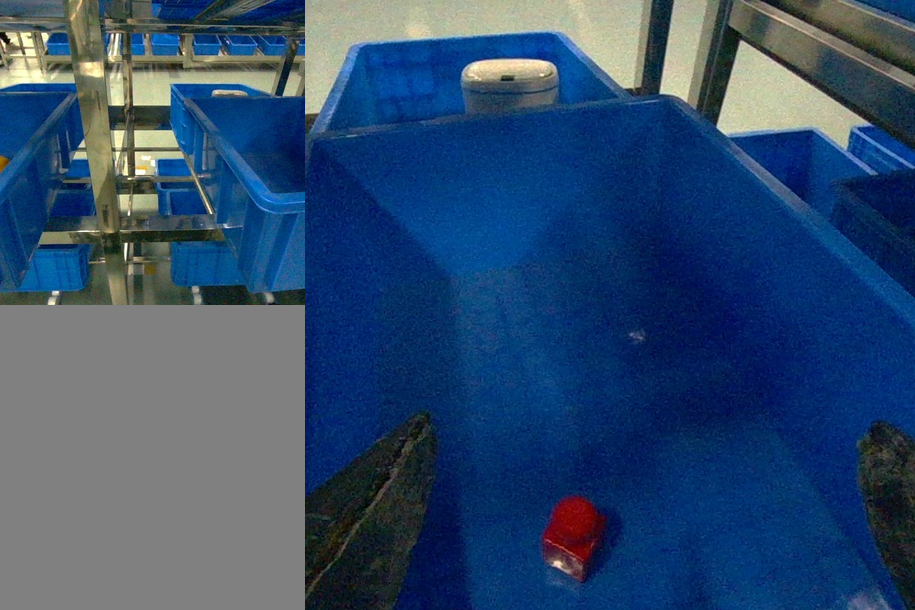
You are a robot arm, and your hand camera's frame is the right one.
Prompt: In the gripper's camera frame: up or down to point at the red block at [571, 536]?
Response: down

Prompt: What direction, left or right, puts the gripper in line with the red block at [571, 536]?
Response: left

